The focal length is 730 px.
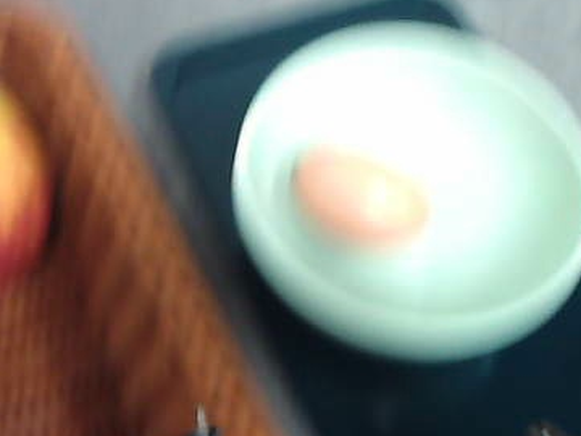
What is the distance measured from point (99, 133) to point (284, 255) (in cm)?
7.9

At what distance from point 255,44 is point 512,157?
14.1 cm

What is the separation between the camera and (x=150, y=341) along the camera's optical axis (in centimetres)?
25.3

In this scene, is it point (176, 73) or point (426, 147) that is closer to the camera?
point (426, 147)

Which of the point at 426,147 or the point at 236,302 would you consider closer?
the point at 236,302

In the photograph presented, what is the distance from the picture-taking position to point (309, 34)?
1.245ft

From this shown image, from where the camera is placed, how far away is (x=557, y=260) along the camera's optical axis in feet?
0.871

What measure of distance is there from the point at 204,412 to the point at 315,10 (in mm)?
232

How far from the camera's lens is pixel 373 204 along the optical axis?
1.068 feet

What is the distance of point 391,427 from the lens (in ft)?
0.929

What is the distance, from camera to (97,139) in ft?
0.888

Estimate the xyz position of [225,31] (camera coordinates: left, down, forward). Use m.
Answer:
(0.031, -0.091, 0.374)

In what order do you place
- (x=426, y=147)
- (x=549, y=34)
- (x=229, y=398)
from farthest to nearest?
(x=549, y=34)
(x=426, y=147)
(x=229, y=398)

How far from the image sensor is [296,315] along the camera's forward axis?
0.305 metres

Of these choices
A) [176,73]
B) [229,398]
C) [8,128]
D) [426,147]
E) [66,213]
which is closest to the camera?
[229,398]

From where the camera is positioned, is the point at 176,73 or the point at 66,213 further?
the point at 176,73

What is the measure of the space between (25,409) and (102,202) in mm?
81

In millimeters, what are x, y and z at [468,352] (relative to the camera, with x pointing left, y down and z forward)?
(-75, 57, 301)

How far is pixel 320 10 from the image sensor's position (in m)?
0.386

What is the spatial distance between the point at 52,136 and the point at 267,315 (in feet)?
0.345

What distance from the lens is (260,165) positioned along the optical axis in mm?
283

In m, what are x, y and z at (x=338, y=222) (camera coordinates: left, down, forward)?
(-0.021, 0.002, 0.318)

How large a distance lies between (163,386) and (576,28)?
0.295 metres
